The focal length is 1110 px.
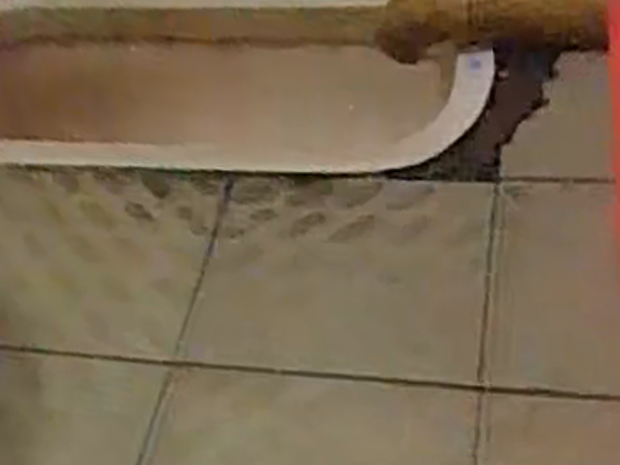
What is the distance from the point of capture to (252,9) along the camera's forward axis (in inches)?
43.23

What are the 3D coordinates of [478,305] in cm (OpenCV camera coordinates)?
(10.9, 4.7, 72.7)

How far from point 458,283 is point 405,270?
1.60 inches

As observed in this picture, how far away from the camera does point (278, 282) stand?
0.78 metres

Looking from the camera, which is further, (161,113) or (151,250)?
(161,113)

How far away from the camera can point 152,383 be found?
29.16 inches

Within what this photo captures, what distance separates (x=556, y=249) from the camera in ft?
2.45

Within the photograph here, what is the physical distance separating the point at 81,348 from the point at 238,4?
466mm

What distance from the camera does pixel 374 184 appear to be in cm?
85.5

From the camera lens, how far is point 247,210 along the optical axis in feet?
2.78

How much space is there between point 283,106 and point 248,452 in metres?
0.49

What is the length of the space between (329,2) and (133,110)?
0.918 feet

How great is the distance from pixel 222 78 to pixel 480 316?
0.54m

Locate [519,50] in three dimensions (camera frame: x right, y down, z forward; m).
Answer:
(0.183, -0.159, 0.981)

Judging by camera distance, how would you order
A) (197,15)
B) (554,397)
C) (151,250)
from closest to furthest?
1. (554,397)
2. (151,250)
3. (197,15)

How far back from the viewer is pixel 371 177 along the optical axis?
864mm

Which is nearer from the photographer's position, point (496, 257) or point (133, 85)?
point (496, 257)

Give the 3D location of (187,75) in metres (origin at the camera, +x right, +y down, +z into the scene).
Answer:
(-0.131, -0.168, 1.179)

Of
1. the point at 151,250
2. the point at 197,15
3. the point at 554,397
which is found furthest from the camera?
the point at 197,15

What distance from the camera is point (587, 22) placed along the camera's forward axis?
3.016 ft

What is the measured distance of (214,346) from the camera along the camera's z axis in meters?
0.74

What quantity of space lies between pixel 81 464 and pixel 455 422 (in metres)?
0.26

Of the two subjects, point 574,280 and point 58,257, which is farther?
point 58,257
